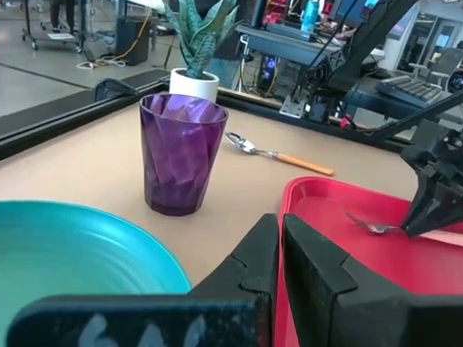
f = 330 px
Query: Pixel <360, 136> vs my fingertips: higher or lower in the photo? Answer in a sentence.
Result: In the photo, pixel <360, 136> appears higher than the fingertips.
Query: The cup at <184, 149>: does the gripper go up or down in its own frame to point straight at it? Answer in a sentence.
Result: To aim directly at the cup at <184, 149>, the end effector must shift, in its own frame, down.
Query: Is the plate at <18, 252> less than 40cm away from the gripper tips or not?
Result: yes
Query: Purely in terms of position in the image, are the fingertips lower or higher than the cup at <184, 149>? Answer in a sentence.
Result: The fingertips are lower in the image.
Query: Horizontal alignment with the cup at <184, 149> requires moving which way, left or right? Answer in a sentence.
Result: To reach the cup at <184, 149>, the hand has to go left.
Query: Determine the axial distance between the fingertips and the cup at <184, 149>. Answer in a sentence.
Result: Depth-wise, along the approach, the cup at <184, 149> lies in front of the fingers by 22.1cm.
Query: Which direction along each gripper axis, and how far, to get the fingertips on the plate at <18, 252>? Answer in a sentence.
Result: Measured from the fingertips in the tool frame, the plate at <18, 252> lies 20.1cm to the left, 9.7cm down and 12.7cm forward.
